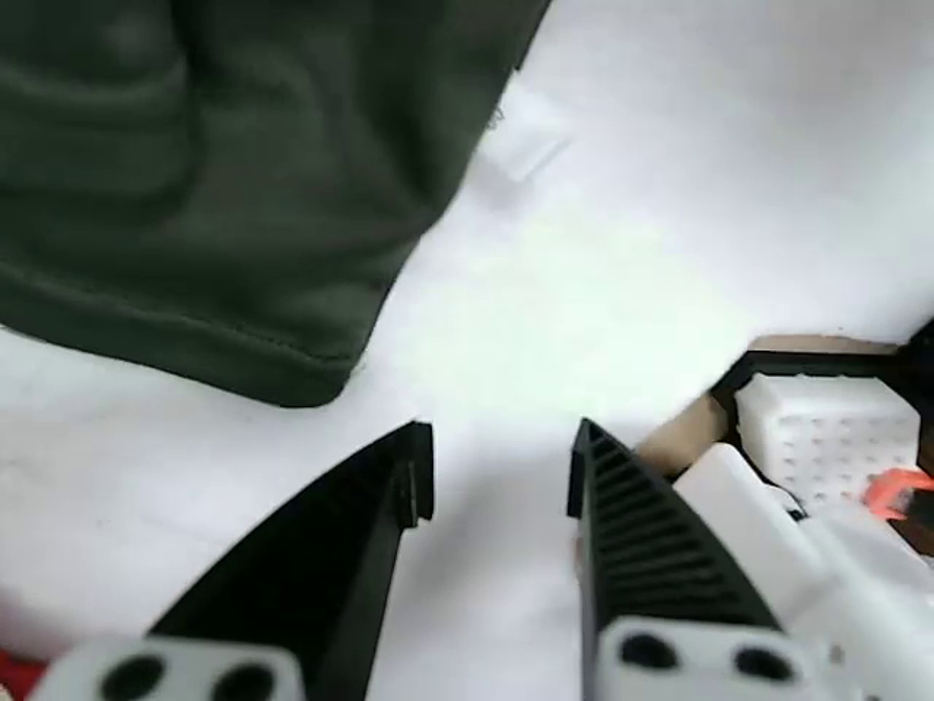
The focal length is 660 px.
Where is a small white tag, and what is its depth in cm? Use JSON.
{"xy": [527, 130], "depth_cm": 14.7}
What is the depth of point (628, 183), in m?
0.159
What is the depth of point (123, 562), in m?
0.188
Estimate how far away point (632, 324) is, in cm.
18.2
